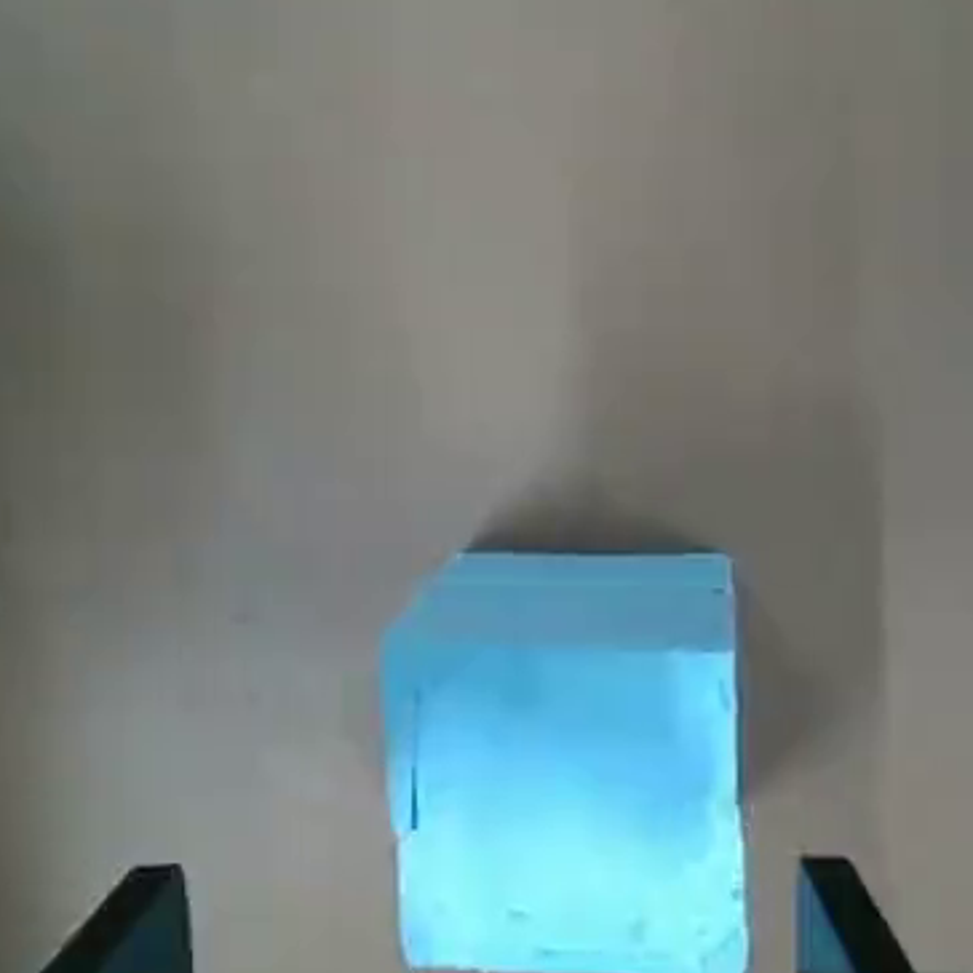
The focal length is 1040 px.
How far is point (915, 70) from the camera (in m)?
0.189
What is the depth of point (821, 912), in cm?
12.3
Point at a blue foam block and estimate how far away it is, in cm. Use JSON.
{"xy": [570, 765], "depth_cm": 15.7}
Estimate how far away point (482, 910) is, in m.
0.162
